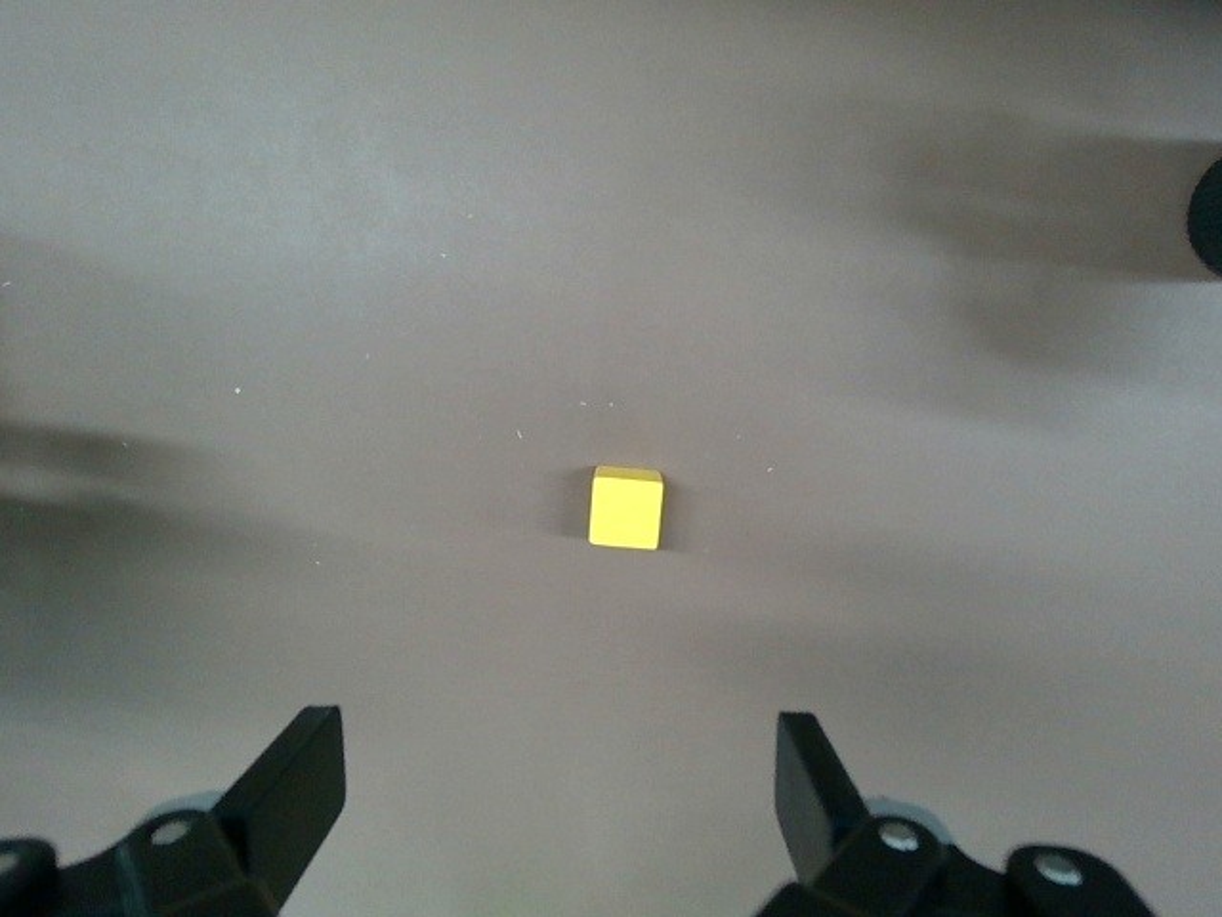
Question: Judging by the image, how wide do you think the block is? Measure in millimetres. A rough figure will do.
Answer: Around 52 mm

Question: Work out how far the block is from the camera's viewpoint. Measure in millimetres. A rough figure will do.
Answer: Around 527 mm

